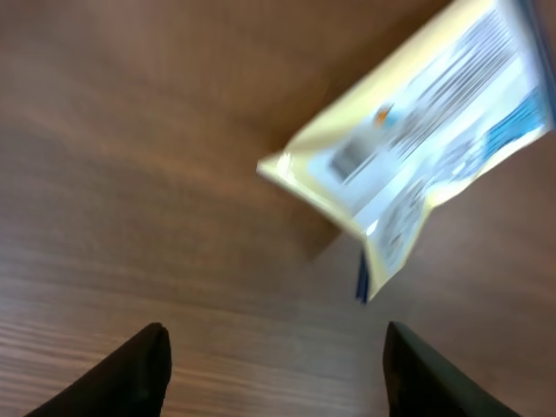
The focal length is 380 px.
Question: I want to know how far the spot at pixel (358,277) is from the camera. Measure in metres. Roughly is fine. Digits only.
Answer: 0.30

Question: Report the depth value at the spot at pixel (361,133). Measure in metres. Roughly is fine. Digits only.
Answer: 0.23

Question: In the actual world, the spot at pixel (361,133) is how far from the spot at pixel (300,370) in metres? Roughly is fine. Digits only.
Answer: 0.20

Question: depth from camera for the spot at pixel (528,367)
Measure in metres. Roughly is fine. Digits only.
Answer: 0.40

